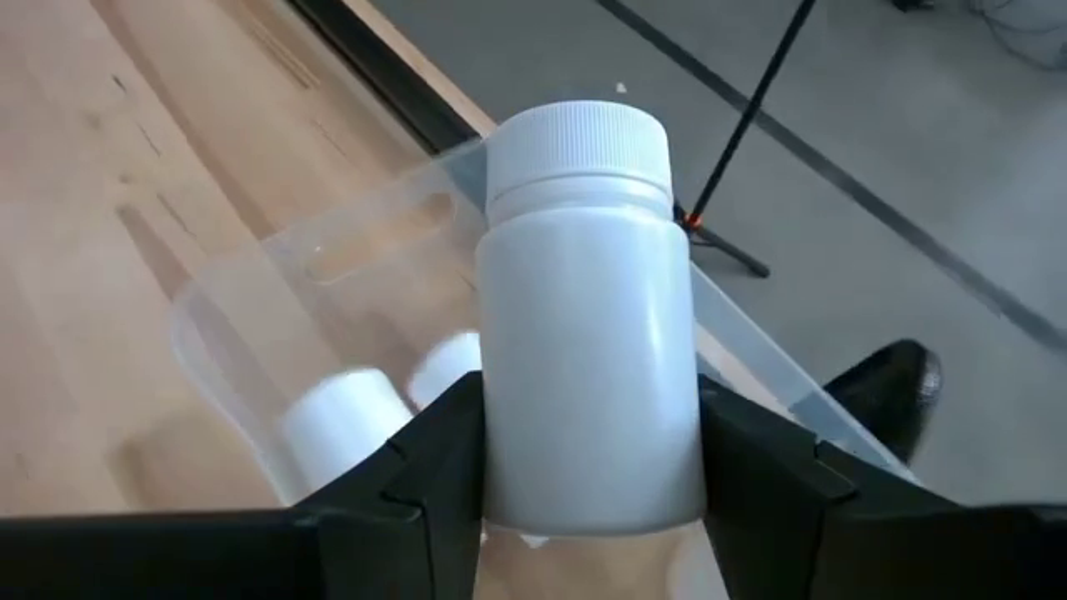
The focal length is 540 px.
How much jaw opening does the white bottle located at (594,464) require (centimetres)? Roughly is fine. Just about 4 centimetres.
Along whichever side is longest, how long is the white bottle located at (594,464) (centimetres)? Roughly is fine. My estimate is 7 centimetres.
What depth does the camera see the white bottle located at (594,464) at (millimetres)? 82 millimetres, roughly.
